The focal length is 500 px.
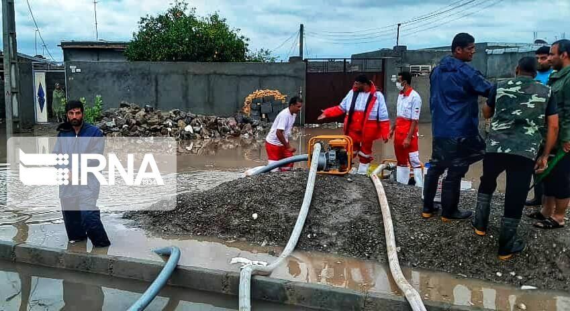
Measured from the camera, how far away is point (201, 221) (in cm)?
620

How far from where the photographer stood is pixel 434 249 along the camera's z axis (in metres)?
5.07

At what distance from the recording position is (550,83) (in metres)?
5.04

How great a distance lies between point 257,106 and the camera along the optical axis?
19.9 metres

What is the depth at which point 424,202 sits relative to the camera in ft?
18.5

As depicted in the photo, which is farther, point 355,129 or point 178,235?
point 355,129

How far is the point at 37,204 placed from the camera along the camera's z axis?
7539mm

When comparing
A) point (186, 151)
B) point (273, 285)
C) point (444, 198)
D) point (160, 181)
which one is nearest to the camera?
point (273, 285)

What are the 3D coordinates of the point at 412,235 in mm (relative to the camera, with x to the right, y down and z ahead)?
(1368, 860, 5332)

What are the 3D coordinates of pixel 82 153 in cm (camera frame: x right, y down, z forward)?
(-215, -2, 527)

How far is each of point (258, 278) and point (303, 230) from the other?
1.32 metres

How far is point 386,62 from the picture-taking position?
2036 centimetres

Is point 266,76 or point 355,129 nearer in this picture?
point 355,129

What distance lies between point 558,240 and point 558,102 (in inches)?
53.4

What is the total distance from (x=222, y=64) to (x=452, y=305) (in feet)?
55.9

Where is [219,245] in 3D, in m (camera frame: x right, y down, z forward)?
(-0.74, 1.02, 5.63)

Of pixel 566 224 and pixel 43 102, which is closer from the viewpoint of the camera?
pixel 566 224

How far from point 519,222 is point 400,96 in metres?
3.41

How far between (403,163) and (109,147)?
9.36 meters

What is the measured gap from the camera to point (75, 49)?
104 feet

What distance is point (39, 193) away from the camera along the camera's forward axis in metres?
8.29

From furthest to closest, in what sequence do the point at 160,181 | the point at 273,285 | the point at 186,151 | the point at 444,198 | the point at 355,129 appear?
1. the point at 186,151
2. the point at 160,181
3. the point at 355,129
4. the point at 444,198
5. the point at 273,285

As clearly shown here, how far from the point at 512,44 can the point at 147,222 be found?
29.7 m
